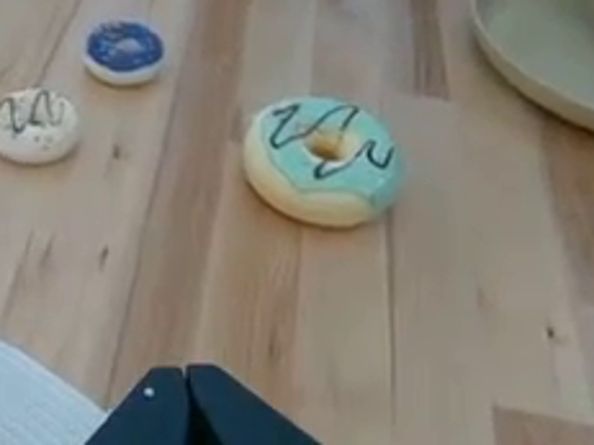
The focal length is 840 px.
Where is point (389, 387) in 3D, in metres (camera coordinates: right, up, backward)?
(0.039, -0.072, -0.377)

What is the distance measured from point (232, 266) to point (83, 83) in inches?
6.31

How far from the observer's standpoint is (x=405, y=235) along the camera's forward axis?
1.480 ft

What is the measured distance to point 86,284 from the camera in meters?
0.376

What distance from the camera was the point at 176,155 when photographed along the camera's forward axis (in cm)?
45.6

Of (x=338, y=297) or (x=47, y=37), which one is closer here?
(x=338, y=297)

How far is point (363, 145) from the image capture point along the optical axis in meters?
0.450

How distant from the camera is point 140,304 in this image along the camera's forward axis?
375 mm

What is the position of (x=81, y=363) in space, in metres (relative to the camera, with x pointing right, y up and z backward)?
(-0.091, -0.060, -0.344)

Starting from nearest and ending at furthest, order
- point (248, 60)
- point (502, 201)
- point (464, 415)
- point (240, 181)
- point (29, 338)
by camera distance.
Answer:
1. point (29, 338)
2. point (464, 415)
3. point (240, 181)
4. point (502, 201)
5. point (248, 60)

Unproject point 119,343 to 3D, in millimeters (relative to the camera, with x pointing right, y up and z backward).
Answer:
(-77, -53, -356)

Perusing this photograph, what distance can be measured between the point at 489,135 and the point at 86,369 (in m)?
0.299

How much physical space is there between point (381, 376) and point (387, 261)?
7.2 cm

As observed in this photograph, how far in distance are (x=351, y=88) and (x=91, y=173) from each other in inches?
7.24

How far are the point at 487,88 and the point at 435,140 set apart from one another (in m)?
0.074

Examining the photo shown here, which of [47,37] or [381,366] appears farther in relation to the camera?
[47,37]

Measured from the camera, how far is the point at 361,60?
0.565m

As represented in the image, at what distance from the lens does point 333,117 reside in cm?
46.3

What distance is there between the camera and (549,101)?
55.0 cm

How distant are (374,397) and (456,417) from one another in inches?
1.39

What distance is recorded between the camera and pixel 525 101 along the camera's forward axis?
1.866ft

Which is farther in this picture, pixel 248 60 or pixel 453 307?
pixel 248 60

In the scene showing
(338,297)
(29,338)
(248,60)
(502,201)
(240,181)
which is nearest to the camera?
(29,338)
